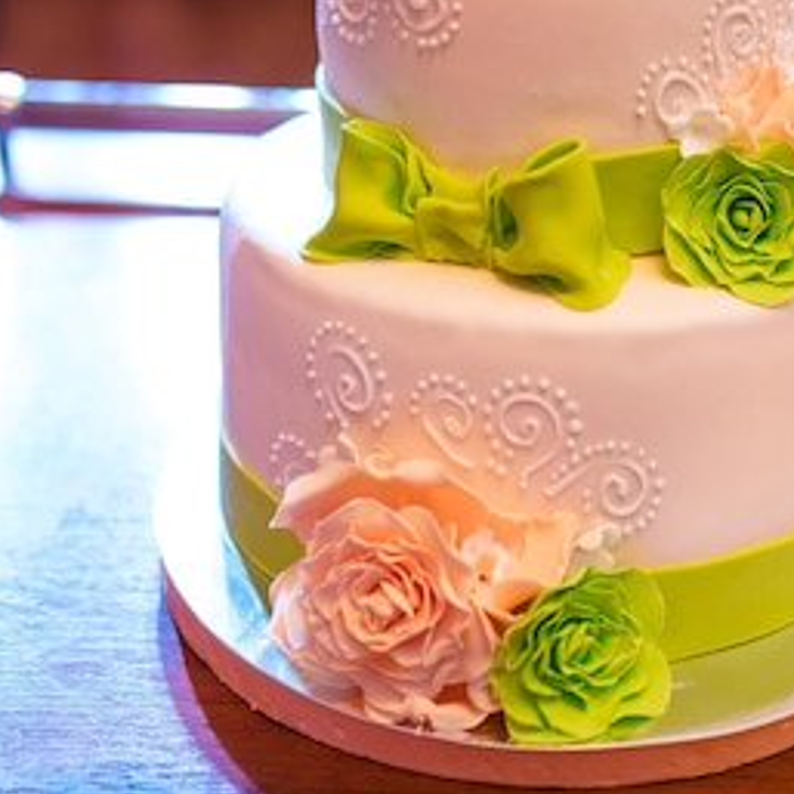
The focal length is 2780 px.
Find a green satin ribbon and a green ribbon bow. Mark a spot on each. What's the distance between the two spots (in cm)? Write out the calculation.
Green satin ribbon: at (684, 588), depth ~ 100.1 cm
Green ribbon bow: at (474, 214), depth ~ 97.5 cm
Offset across the image ~ 15.4 cm
Depth offset = 100.1 - 97.5 = 2.6 cm
Distance = sqrt(offset across the image**2 + depth offset**2) = sqrt(15.4**2 + 2.6**2) = 15.6 cm
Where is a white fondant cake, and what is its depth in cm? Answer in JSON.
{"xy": [557, 248], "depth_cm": 96.0}
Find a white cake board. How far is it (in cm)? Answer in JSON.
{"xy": [699, 687], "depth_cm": 100.3}
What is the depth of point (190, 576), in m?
1.06
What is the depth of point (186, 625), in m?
1.05
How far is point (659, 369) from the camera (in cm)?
96.5
